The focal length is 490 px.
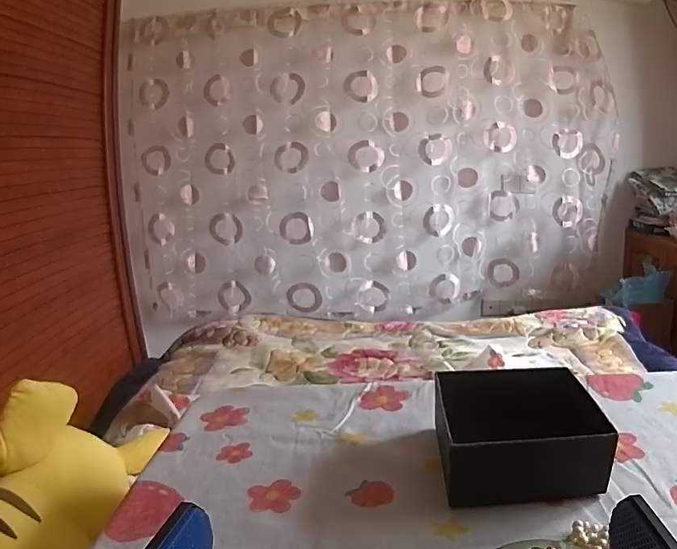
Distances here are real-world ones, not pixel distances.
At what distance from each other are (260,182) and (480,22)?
48.69 inches

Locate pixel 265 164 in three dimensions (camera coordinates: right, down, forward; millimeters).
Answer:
(-332, -499, 2179)

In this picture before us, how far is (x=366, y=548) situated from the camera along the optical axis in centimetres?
29.4

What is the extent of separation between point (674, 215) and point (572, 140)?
1.929 feet

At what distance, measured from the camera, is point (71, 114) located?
1037 mm

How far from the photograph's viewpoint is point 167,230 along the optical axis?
2244 millimetres

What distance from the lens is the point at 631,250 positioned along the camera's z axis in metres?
2.11

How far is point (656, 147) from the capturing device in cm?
207.1

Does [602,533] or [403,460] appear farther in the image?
[403,460]

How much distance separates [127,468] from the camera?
0.68m

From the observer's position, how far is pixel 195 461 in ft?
1.38

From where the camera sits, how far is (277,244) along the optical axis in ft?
7.38

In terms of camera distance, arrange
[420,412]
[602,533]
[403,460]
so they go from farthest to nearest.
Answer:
1. [420,412]
2. [403,460]
3. [602,533]

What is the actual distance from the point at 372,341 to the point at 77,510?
1.02 m

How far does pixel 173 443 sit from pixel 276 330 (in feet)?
3.43

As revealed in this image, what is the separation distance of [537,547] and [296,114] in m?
2.10

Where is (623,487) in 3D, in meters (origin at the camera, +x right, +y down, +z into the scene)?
(0.224, 0.163, 0.316)

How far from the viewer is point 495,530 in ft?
0.97

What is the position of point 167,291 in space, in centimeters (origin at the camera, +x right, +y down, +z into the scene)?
(-83.2, 5.7, 230.2)

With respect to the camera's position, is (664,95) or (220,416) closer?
(220,416)

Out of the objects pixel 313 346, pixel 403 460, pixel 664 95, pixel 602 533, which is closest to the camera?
pixel 602 533

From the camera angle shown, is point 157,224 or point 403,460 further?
point 157,224

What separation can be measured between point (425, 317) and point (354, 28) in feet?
4.60
